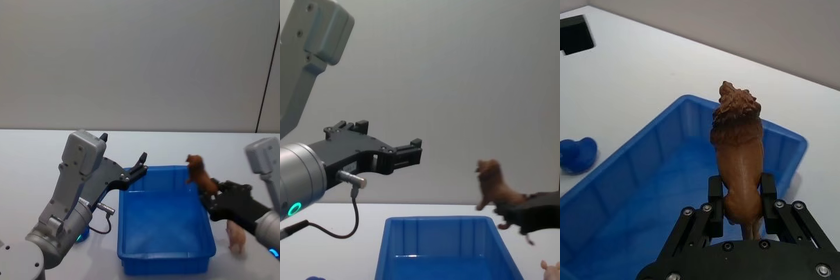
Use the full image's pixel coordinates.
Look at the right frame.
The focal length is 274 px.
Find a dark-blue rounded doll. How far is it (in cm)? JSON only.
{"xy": [576, 154], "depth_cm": 34.3}
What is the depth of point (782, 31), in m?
0.54
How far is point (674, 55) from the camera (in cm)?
60.7
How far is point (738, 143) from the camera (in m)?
0.17
